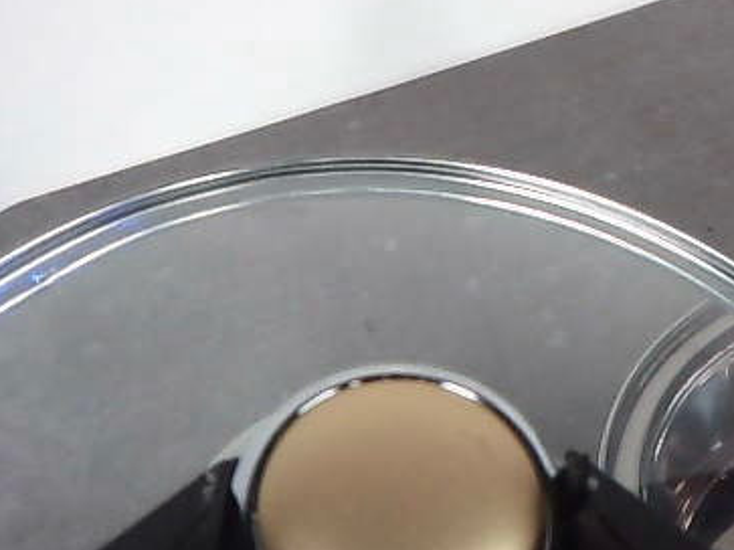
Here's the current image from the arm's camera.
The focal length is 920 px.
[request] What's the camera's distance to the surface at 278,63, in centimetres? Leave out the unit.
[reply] 82.4
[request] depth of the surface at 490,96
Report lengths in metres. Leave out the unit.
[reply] 0.812
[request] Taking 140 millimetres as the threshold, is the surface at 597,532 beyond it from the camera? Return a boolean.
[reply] False
